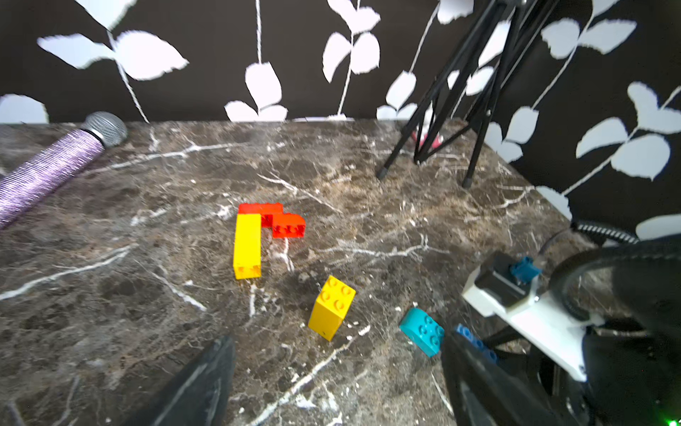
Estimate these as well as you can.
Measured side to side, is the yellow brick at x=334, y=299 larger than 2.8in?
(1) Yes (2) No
2
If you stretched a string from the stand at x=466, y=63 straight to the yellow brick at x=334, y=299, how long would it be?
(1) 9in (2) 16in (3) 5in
2
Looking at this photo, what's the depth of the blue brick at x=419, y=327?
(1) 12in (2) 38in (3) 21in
1
